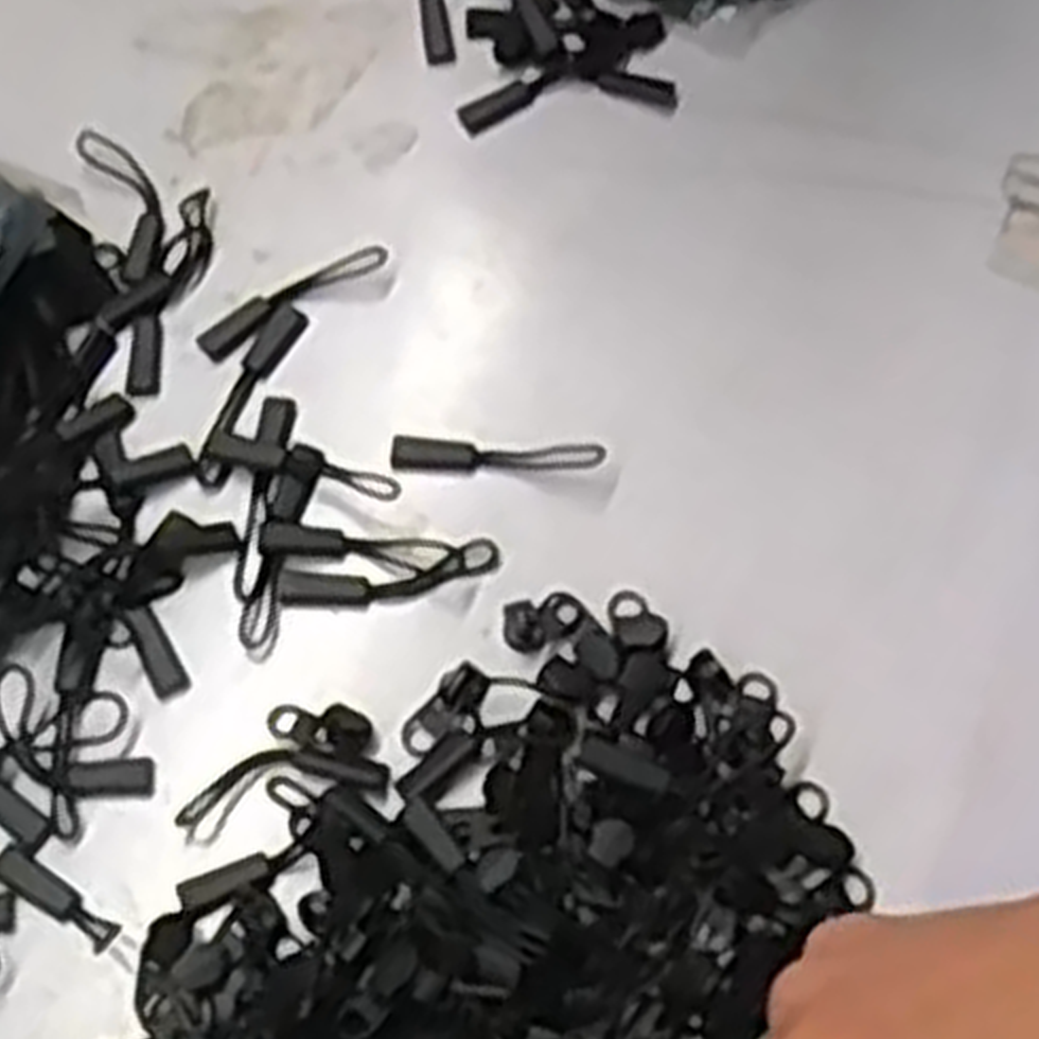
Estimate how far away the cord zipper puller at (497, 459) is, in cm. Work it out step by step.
Endpoints: (388, 454), (604, 463)
True span: about 6.0 cm
Span in pixels = sqrt((604 - 388)^2 + (463 - 454)^2) = 216 px
Focal length: about 1620 px
Distance from the camera = focal length * true span / span in pixels = 1620 * 6.0 / 216 = 45.0 cm
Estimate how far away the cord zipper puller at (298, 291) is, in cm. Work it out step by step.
Endpoints: (200, 351), (381, 245)
True span: about 6.2 cm
Span in pixels = sqrt((381 - 200)^2 + (351 - 245)^2) = 210 px
Distance from the camera = focal length * true span / span in pixels = 1620 * 6.2 / 210 = 47.8 cm
